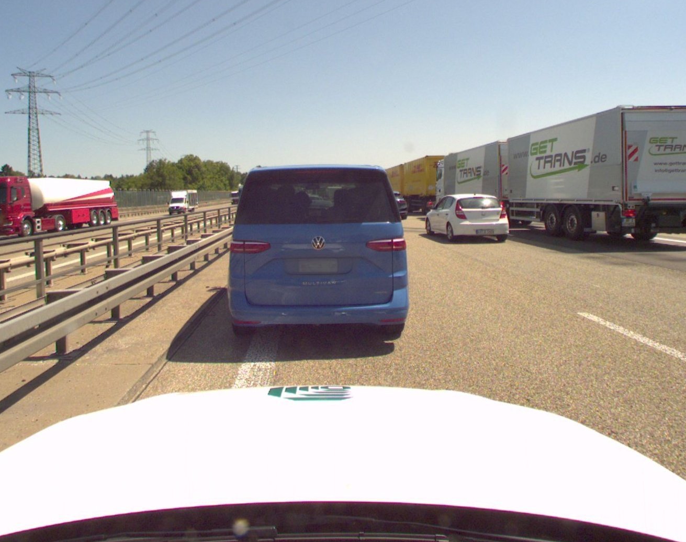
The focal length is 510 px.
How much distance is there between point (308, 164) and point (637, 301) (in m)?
5.10

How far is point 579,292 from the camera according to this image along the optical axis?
26.5 feet

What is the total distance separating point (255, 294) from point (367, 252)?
1165 mm

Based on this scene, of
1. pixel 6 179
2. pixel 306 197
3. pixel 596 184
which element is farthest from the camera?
pixel 6 179

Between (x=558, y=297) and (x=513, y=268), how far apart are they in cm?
280

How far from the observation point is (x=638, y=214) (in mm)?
13851

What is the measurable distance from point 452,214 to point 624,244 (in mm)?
4655

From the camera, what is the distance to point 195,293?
7.53 m

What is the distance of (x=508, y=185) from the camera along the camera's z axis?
2039 centimetres

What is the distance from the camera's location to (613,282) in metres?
8.80

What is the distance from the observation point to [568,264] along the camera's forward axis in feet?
35.8

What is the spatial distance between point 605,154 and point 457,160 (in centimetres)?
1304

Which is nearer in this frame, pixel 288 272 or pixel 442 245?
pixel 288 272

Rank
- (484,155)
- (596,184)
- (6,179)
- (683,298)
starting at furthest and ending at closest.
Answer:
1. (6,179)
2. (484,155)
3. (596,184)
4. (683,298)

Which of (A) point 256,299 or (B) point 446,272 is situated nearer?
(A) point 256,299

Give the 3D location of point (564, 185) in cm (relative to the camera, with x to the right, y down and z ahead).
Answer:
(688, -268, 1629)

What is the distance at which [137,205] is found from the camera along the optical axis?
2683 inches

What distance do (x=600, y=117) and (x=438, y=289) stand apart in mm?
8939

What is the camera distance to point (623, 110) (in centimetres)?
1311

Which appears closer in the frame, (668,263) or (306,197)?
(306,197)

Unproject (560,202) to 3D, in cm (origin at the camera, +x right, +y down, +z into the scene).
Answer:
(701, -226, 1704)

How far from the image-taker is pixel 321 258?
4989mm

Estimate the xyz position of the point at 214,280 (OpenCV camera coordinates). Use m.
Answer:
(-2.24, 0.14, 8.75)
